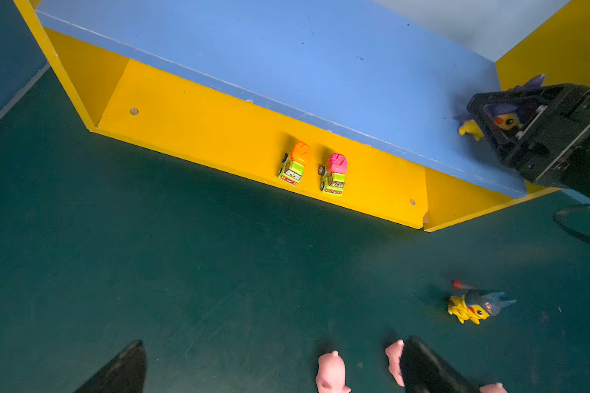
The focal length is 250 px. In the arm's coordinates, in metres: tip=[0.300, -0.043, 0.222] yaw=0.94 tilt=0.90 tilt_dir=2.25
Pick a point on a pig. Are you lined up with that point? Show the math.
Pig: at (332, 379)
Where the gripper would land, going straight down: (215, 323)
Offset right in the image: about 0.126 m
Offset up in the image: about -0.053 m
Image right, in the arm's axes = (cos(yaw), sin(yaw)) = (cos(0.94), sin(0.94)) = (0.590, 0.808)
Image up, in the arm's axes = (-sin(yaw), cos(yaw)) = (-0.808, 0.590)
Move = offset right * image right + offset up * image up = 0.126 * (0.590, 0.808) + (-0.053) * (-0.808, 0.590) = (0.117, 0.071) m
Target = tip + move = (0.300, -0.043) + (0.117, 0.071) = (0.417, 0.028) m
Distance to move = sqrt(0.117^2 + 0.071^2) = 0.137 m
Lined up (within 0.02 m)? 0.137 >= 0.02, so no
